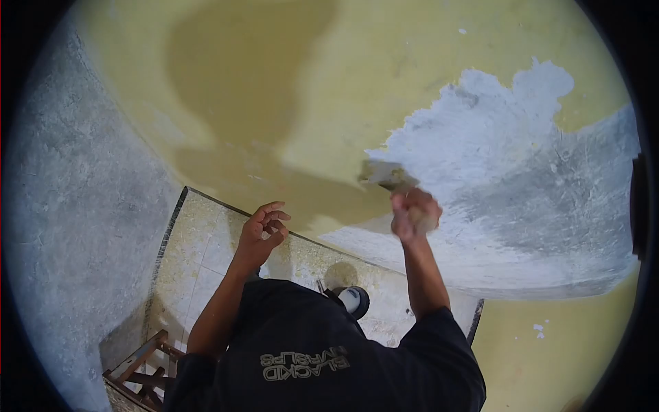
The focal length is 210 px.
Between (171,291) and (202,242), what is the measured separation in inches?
17.81

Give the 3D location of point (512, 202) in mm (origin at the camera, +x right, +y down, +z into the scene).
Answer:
(336, -8, 265)

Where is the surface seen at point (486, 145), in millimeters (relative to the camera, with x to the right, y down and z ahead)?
(203, -77, 200)

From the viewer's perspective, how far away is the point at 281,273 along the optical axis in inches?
52.32

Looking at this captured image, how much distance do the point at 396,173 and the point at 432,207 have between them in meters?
0.111

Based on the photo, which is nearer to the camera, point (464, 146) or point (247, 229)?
point (464, 146)

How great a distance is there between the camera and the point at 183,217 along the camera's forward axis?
47.31 inches

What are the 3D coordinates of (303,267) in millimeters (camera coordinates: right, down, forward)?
(-146, 409, 1381)

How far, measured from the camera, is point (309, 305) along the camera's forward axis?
39.2 centimetres

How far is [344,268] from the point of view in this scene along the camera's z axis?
144.6 centimetres

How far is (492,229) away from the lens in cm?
37.7

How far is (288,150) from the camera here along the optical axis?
39.5 cm

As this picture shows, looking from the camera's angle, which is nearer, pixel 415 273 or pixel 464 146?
pixel 464 146

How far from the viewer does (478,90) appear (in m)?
0.145

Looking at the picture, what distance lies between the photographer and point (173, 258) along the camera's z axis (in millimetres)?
1124

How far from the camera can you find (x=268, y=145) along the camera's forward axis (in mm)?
396

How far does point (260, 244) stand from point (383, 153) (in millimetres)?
260

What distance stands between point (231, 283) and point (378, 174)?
1.093ft

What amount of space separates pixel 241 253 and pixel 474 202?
445 mm

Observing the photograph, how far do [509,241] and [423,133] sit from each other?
0.432 m
